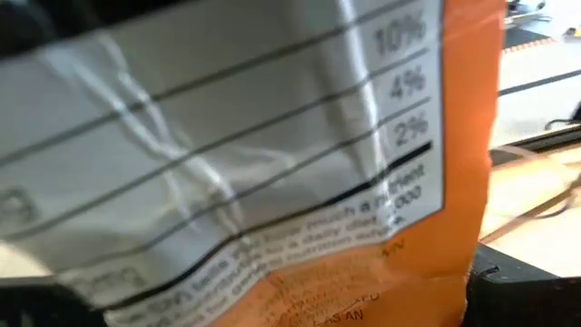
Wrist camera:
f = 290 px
If you measured from the camera, would the spot at (520, 224) or the spot at (528, 286) be closer?
Answer: spot at (528, 286)
Please compute the straight-line distance between the spot at (520, 224) and the spot at (414, 211). Report lengths in meters. Leave out the unit.
Answer: 0.424
Estimate the camera's range to the spot at (552, 160). Report lengths in meters. Leave out the unit.
Answer: 0.459
Estimate the distance between the camera and the spot at (435, 222). Report lengths in meters. Leave out the unit.
Answer: 0.063
Say how far the spot at (435, 222) is from the spot at (552, 160). Report lengths in meters. Leave out the unit.
Answer: 0.548
Now find how far the spot at (459, 232) is from the spot at (447, 228). Report lengths in meters. Leave out the unit.
Answer: 0.004
